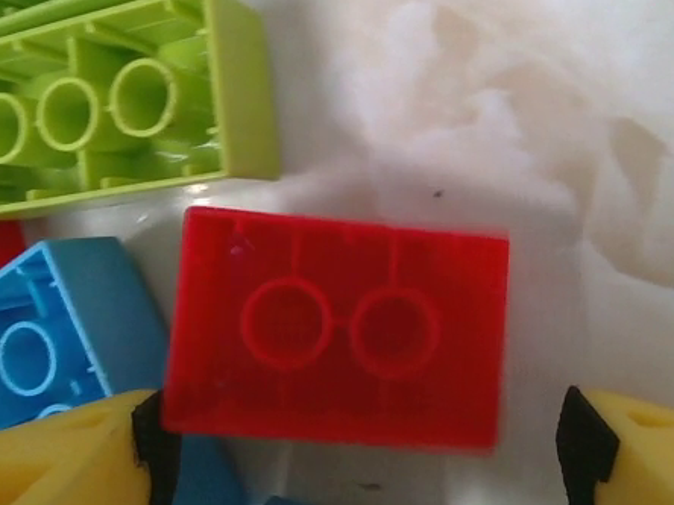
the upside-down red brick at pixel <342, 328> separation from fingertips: 1.7 centimeters
